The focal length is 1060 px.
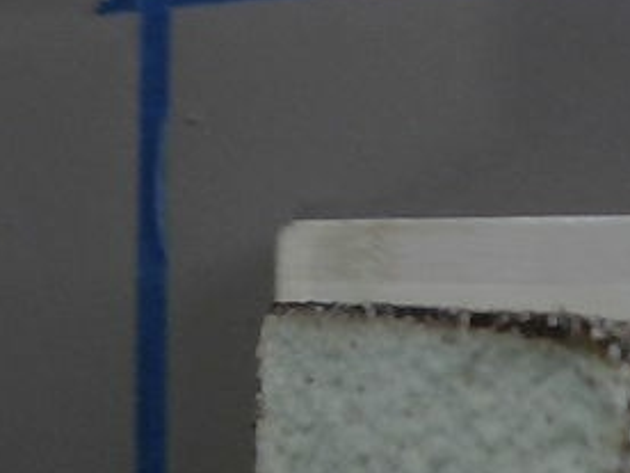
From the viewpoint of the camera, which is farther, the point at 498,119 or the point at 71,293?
the point at 71,293

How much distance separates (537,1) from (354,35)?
0.049 m

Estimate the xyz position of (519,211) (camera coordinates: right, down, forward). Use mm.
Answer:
(50, -6, 256)

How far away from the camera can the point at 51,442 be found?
12.33 inches

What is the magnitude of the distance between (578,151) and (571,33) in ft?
0.097

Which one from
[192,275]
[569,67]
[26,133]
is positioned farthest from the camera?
[26,133]

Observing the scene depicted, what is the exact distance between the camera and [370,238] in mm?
252

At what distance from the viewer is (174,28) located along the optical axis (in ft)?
0.996

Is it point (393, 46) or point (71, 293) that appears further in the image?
point (71, 293)

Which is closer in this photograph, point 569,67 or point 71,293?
point 569,67

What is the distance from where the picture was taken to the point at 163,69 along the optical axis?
11.96 inches

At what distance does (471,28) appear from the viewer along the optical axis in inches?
10.43

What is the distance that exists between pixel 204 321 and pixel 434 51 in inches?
3.79

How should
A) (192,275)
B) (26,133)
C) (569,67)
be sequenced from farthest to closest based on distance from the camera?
1. (26,133)
2. (192,275)
3. (569,67)

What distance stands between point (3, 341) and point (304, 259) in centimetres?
11.1

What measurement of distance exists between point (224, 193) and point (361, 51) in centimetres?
5.4

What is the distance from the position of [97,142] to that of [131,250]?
0.108 ft

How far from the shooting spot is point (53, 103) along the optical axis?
31.8cm

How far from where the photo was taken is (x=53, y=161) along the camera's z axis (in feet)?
1.041

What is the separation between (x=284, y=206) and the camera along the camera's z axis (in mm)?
284

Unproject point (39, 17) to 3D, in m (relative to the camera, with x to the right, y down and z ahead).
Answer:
(-0.080, -0.064, 0.322)

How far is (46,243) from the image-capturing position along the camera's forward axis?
1.041ft

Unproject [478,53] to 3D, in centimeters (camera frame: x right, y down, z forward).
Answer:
(4.1, -4.6, 26.3)
